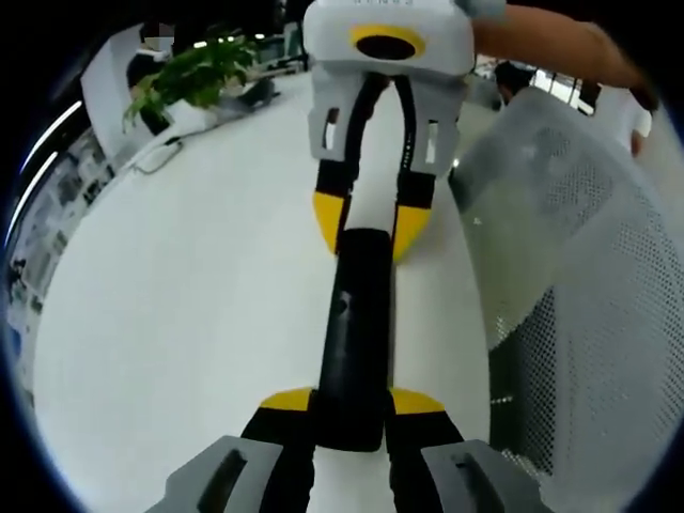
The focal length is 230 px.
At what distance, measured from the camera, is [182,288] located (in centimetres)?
16.7

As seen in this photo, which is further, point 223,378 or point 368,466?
point 223,378

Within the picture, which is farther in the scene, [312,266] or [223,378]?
[312,266]

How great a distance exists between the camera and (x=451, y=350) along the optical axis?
0.444 feet

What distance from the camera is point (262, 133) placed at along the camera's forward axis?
34.1 cm

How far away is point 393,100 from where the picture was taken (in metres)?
0.431

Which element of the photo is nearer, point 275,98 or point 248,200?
point 248,200

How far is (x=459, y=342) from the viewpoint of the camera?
138mm

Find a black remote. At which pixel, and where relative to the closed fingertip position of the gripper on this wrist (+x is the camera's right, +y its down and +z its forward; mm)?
(356, 330), offset (4, -21, -3)

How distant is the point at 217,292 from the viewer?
164mm

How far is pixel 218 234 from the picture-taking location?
0.200 meters

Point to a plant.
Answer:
[186,74]

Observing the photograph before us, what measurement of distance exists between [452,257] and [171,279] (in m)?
0.264

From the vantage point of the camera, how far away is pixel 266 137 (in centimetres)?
32.5

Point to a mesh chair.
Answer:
(577,289)

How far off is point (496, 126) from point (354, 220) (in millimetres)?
190

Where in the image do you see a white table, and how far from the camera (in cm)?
[193, 310], 15.5 cm

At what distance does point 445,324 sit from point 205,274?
0.203 meters

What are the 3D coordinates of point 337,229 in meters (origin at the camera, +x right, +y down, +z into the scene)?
(-0.011, -0.032, 0.151)

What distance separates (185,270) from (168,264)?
0.036 meters

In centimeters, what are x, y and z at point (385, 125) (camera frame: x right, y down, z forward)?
(5.4, -25.9, 32.5)
